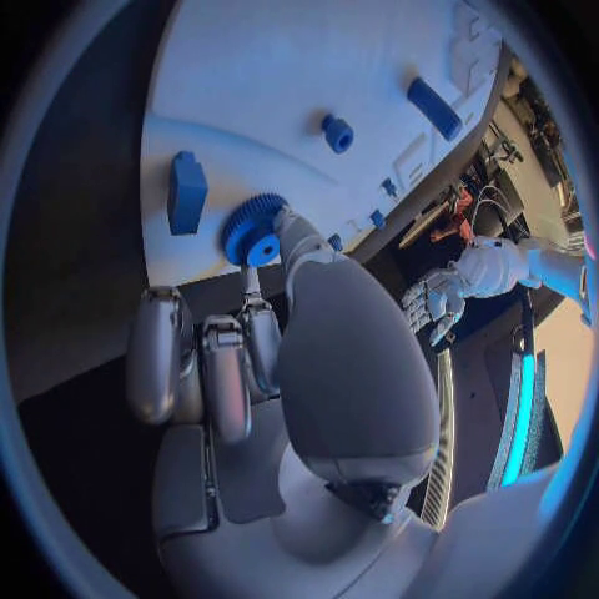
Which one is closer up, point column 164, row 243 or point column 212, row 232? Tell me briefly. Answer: Pretty sure it's point column 164, row 243.
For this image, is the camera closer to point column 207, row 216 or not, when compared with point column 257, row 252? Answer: yes
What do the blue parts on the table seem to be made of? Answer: Probably plastic
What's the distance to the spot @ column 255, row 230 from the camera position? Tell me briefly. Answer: It's about 11.4 centimetres away.
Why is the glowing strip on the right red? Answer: The glowing strip on the right is actually cyan, not red.
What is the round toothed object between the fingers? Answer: It is a gear.
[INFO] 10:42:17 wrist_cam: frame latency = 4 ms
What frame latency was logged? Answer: The logged frame latency was 4 ms.
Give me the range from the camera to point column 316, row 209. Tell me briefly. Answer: It's roughly 16.3 centimetres from the lens.
